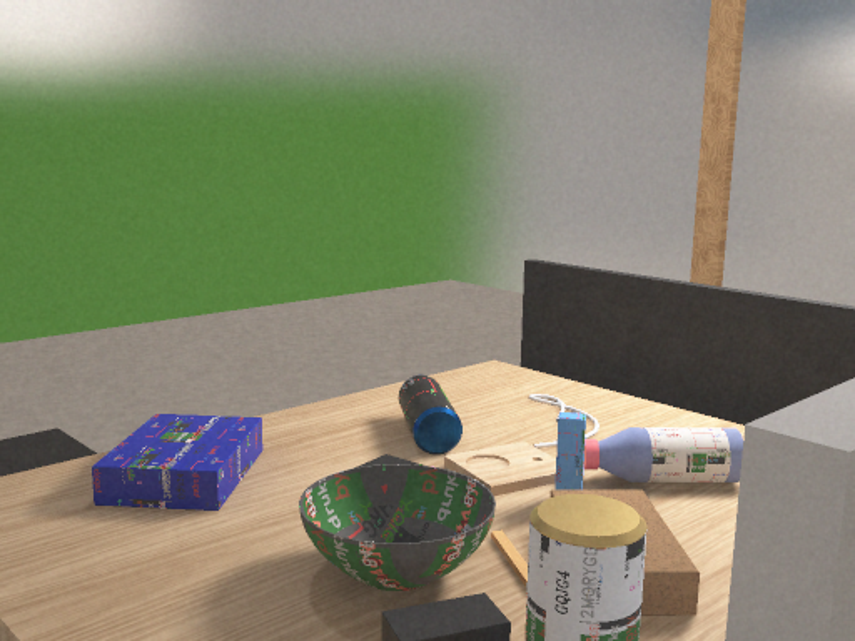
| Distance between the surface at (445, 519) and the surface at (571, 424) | 6.2 inches |
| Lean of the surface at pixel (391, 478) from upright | 16° |
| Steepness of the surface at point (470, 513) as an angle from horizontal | 59° |
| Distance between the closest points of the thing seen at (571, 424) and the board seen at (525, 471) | 0.9 inches |
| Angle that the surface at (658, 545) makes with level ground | 0° |
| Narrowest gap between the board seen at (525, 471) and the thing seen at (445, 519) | 4.0 inches |
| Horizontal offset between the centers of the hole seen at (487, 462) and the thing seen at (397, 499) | 8.8 inches |
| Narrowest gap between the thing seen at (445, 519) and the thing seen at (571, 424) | 4.8 inches |
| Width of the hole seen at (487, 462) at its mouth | 1.7 inches |
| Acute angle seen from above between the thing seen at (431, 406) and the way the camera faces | 9° |
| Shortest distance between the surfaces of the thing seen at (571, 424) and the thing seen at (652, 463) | 1.1 inches |
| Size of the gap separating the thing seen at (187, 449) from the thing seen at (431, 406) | 6.2 inches |
